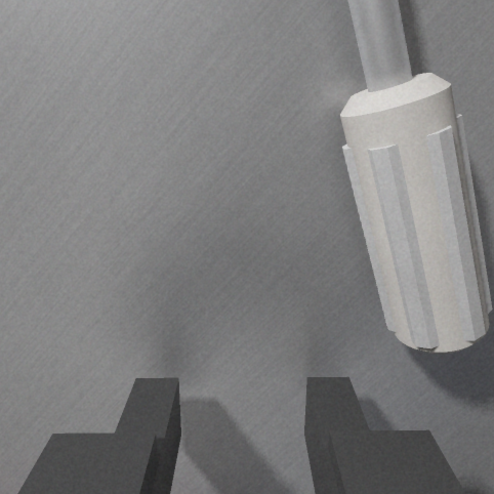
Does the screwdriver lie left or right of the jaws?
Answer: right
How far to go forward till I'm level with the surface at 211,407?
Answer: 1.0 cm
How far is the surface at 205,77 from where the picture was taken?
Answer: 9.9 cm
